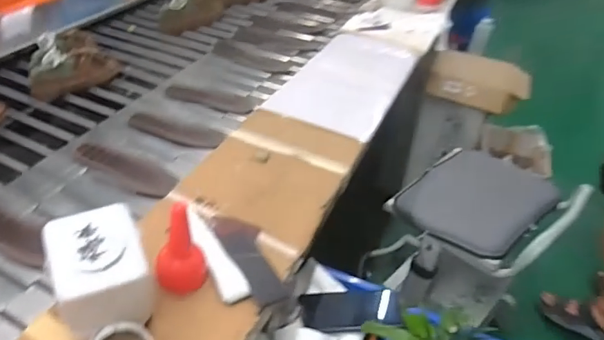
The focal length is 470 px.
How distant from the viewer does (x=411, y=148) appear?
181.3 cm

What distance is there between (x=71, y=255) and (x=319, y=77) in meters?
0.795

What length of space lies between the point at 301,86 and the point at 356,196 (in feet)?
2.777

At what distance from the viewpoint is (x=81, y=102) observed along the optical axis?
111.4 cm

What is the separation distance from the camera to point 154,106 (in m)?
1.084

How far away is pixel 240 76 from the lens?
122.6 centimetres

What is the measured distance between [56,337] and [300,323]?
1.293 feet

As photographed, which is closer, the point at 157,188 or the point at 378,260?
the point at 157,188

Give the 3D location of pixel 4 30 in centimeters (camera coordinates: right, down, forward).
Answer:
(-100.6, -47.4, 145.5)

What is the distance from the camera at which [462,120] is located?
1.708 m

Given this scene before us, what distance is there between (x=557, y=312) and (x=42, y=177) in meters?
1.500

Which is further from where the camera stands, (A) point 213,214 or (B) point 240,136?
(B) point 240,136

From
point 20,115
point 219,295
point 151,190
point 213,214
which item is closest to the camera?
point 219,295

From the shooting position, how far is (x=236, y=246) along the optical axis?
70.8 centimetres

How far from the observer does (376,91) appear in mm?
1127

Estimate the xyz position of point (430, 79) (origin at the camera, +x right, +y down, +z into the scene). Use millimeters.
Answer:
(406, -300, 1636)

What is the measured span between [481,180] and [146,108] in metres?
1.029

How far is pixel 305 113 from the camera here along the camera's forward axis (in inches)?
41.46

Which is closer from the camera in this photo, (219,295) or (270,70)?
(219,295)

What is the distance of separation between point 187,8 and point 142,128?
0.605 meters

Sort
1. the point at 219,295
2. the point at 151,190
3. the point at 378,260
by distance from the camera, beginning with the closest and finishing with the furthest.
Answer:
1. the point at 219,295
2. the point at 151,190
3. the point at 378,260

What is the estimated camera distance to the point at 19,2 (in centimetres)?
148.2

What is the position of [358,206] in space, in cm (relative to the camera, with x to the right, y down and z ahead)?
(20.3, 13.9, 189.8)
